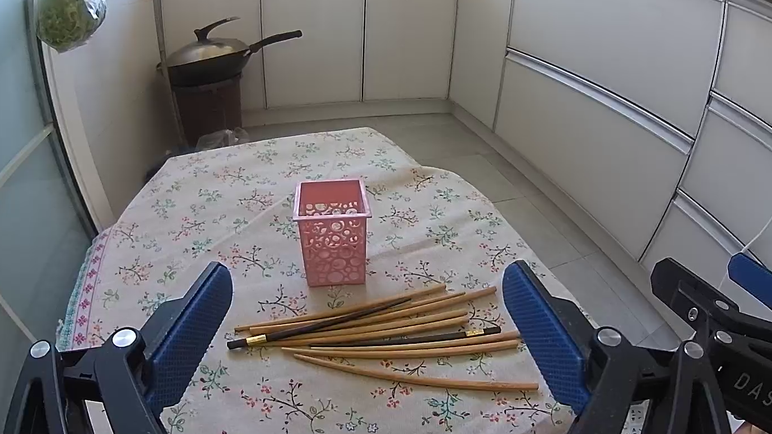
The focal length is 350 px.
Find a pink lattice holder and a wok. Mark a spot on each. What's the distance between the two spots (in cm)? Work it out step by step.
Pink lattice holder: at (339, 224), depth ~ 34.2 cm
Wok: at (208, 59), depth ~ 91.2 cm
Offset in the image plane ~ 59.1 cm
Depth offset = 91.2 - 34.2 = 57.0 cm
Straight-line distance = sqrt(offset in the image plane**2 + depth offset**2) = sqrt(59.1**2 + 57.0**2) = 82.1 cm
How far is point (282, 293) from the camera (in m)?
0.366
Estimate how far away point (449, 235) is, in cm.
46.1
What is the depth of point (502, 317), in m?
0.340
